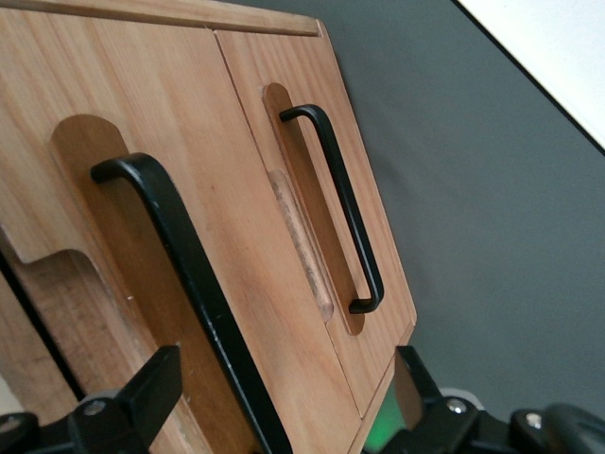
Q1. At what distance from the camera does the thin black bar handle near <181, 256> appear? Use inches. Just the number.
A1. 6

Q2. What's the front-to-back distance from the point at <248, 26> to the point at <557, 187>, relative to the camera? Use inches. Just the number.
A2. 2

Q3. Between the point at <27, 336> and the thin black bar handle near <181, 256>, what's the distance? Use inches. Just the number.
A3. 2

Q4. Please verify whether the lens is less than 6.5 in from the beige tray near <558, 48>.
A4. no

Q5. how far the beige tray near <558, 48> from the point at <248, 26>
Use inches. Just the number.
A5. 9

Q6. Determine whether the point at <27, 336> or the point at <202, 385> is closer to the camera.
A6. point at <27, 336>

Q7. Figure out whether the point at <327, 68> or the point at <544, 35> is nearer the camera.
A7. point at <544, 35>

